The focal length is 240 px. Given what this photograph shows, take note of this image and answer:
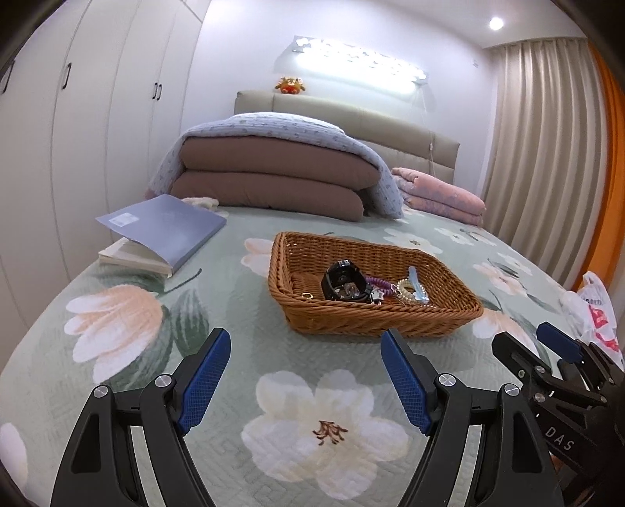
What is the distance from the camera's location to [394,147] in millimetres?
1640

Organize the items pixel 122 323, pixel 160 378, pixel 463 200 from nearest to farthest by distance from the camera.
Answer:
1. pixel 160 378
2. pixel 122 323
3. pixel 463 200

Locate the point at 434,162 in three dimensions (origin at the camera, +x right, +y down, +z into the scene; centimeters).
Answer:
(106.0, -87.9, 168.9)

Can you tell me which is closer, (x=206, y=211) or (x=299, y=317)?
(x=299, y=317)

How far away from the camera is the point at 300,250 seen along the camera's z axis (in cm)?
38.0

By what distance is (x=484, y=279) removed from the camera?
1.697 feet

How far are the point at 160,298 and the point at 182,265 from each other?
3.72 inches

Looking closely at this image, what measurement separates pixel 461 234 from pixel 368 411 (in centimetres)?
107.5

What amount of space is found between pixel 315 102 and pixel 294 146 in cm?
117.9

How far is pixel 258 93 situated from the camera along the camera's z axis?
141.9cm

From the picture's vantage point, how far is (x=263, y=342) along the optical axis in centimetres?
25.1

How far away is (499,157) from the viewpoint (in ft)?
5.030

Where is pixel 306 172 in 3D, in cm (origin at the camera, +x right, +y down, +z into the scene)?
(-0.5, -28.4, 68.7)

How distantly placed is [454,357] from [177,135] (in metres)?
2.228

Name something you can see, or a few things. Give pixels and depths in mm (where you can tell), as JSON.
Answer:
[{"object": "beaded bracelet", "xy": [404, 293]}, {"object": "wicker basket", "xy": [313, 318], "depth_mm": 239}, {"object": "purple coil band", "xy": [377, 282]}, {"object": "book", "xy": [164, 228], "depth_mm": 379}, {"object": "small gold ring", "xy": [308, 296]}, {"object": "plastic bag", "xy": [596, 308]}]

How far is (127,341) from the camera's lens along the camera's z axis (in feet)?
0.661

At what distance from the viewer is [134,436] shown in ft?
0.390

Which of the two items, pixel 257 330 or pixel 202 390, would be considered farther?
pixel 257 330
